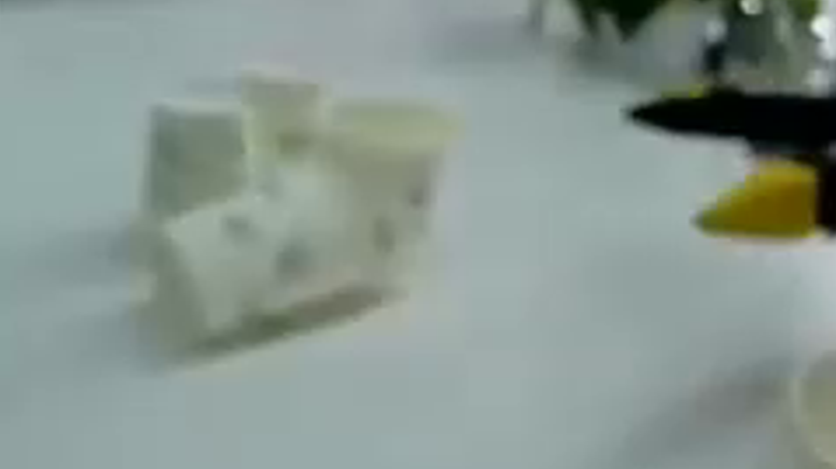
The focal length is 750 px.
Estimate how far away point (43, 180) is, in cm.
45.2
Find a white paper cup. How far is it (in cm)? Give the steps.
Position in the image: (201, 138)
Edges: (148, 159), (253, 159)
Span in the image = 253 - 148 = 105 px
True span ~ 5.3 cm
Depth = focal length * true span / span in the image = 750 * 5.3 / 105 = 37.9 cm
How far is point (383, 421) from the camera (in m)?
0.292
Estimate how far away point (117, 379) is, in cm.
29.4
